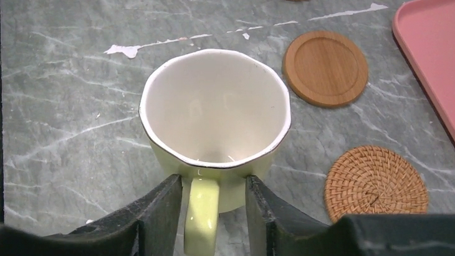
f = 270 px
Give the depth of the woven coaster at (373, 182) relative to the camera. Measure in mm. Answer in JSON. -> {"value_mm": 254}
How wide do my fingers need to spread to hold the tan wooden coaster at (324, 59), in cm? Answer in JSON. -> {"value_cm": 8.9}
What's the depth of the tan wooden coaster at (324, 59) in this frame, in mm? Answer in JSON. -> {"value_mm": 287}
